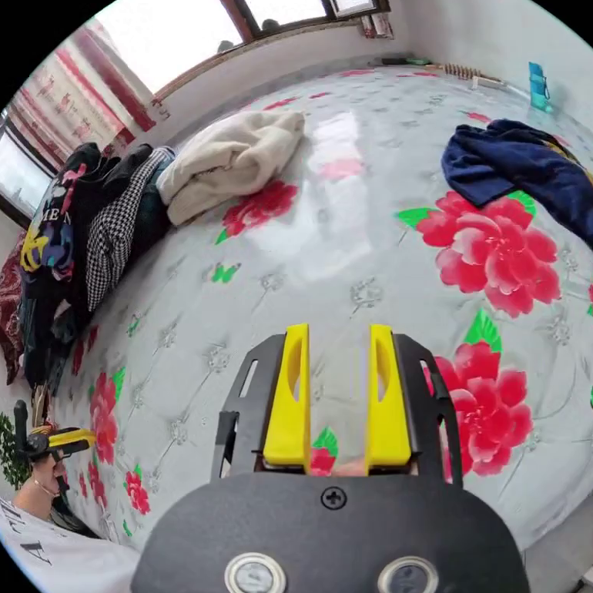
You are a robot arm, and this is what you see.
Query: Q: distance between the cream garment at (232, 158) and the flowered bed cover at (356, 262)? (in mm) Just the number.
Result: 316
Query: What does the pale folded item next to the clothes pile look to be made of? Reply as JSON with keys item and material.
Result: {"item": "pale folded item", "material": "soft fabric, possibly fleece"}
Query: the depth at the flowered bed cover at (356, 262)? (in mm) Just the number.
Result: 254
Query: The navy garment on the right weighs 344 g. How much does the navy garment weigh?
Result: 344 g
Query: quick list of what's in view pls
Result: A floral-covered bed, a pile of dark clothes, a cream garment, a navy garment, patterned curtains, windows, a blue item by the wall, and a person's hand with a yellow and black gripper at the left, plus the yellow and black gripper in front.
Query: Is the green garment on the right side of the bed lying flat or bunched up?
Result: The garment on the right is navy blue, not green, and it's bunched up.
